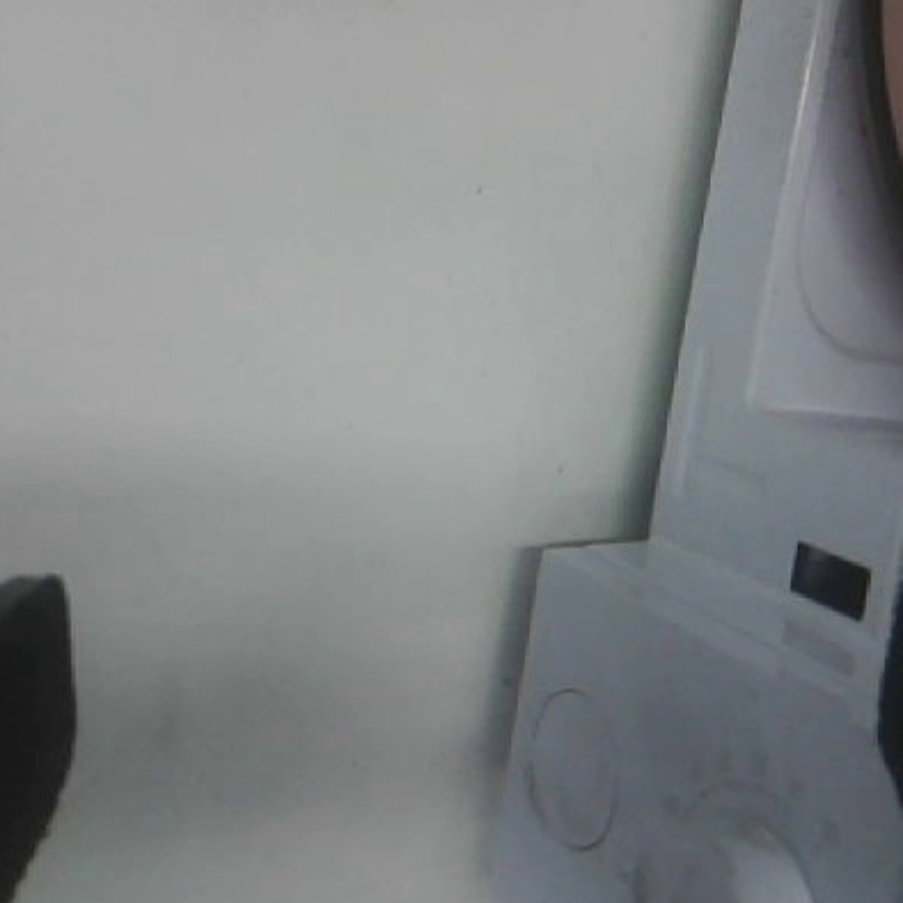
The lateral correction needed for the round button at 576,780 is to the right.
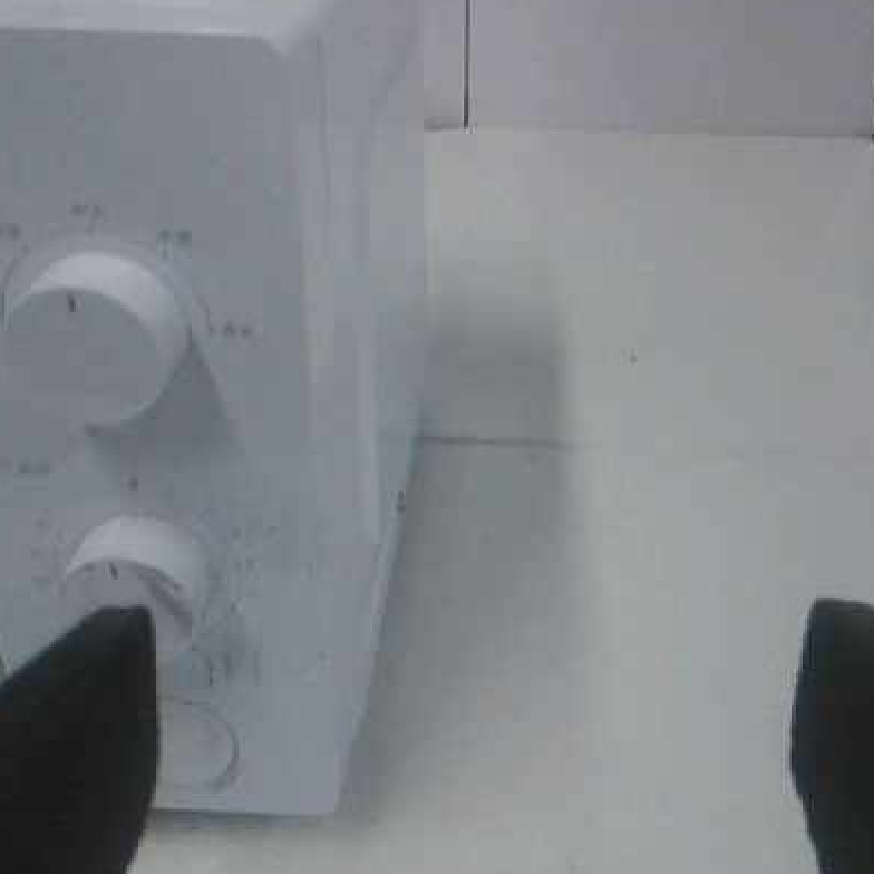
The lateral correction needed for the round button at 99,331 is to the left.
